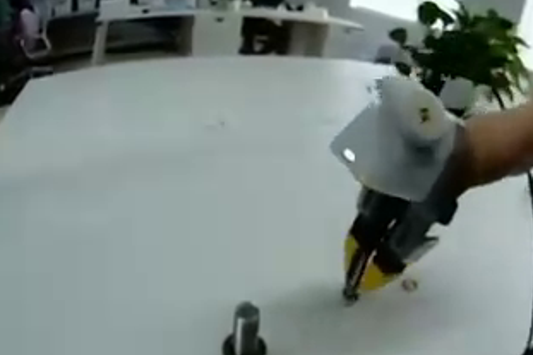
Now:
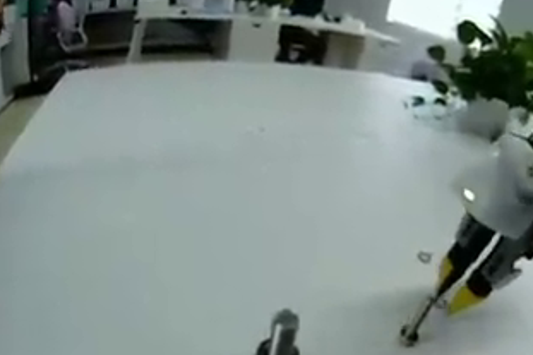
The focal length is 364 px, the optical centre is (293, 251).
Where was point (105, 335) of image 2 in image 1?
[75, 341]
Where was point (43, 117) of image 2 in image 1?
[7, 127]
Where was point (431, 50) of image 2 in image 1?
[393, 33]
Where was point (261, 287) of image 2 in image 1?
[225, 281]
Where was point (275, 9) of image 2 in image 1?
[236, 2]
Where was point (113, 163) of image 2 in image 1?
[77, 169]
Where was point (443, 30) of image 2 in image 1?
[406, 13]
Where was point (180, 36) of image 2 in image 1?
[144, 35]
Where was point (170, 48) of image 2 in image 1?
[133, 48]
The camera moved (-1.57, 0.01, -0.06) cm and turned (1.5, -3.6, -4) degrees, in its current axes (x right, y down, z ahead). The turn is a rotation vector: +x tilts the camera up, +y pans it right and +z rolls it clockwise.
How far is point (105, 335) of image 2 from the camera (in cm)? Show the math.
Match in image 1: (75, 341)
Lens distortion: too large to triangulate
Depth by eye ≈ 29.1 cm
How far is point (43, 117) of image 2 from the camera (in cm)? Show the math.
Match in image 1: (7, 127)
Lens distortion: too large to triangulate
Depth by eye ≈ 62.2 cm
